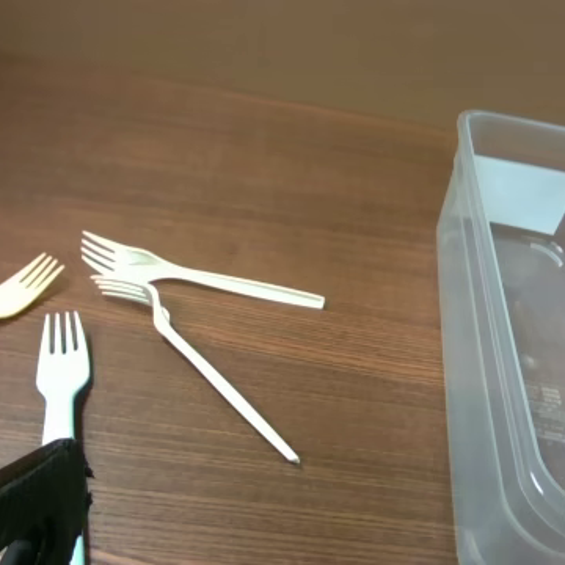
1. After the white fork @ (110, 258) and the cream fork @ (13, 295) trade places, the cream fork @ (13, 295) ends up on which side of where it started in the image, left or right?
right
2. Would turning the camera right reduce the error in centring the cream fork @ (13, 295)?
no
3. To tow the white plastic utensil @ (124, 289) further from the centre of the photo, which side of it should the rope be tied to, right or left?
left
